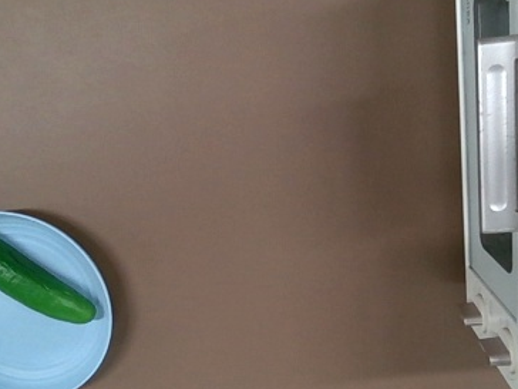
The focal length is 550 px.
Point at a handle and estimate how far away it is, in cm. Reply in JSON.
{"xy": [497, 54], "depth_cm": 35.7}
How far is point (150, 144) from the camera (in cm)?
57.3
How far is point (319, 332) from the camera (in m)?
0.62
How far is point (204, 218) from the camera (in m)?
0.59
